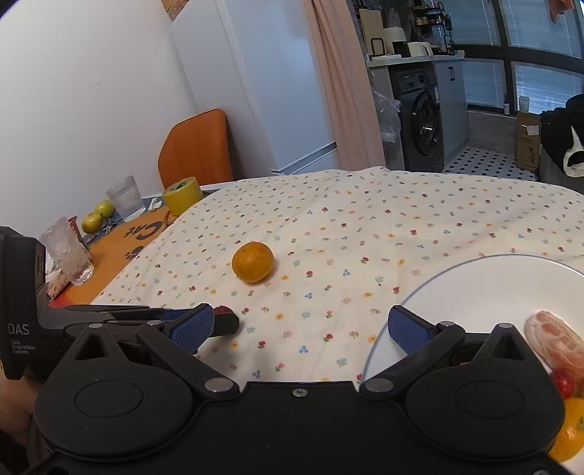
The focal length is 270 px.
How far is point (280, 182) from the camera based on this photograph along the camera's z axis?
49.6 centimetres

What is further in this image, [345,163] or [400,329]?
[345,163]

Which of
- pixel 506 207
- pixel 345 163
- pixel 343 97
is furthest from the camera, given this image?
pixel 345 163

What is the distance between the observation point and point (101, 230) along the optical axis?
2.050 ft

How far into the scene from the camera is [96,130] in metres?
0.920

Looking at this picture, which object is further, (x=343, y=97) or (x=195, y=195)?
(x=343, y=97)

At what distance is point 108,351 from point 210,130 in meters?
1.116

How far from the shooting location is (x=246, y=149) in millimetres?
1069

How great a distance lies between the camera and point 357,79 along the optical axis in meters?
1.021

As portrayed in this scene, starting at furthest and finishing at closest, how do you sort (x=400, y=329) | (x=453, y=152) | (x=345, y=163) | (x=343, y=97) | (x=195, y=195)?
(x=453, y=152), (x=345, y=163), (x=343, y=97), (x=195, y=195), (x=400, y=329)

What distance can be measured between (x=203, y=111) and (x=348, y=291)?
4.070ft

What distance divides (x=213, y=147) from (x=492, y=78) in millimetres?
2456

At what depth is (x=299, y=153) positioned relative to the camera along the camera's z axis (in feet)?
3.447

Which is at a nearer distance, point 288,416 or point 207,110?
point 288,416

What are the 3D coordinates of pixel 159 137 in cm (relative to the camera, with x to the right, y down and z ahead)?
(-69.2, -51.2, 114.5)

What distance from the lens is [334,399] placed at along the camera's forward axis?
0.175ft

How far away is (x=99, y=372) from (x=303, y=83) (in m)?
1.120

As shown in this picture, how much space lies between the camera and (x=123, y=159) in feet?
3.460

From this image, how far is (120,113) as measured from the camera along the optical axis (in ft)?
3.194

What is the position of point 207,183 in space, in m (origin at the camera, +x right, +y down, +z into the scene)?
(-0.396, -0.250, 1.104)

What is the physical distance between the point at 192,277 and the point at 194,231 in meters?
0.125

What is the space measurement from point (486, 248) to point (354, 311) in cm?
14.7

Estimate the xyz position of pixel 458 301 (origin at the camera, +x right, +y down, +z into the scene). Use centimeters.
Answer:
(11.2, 4.2, 16.6)
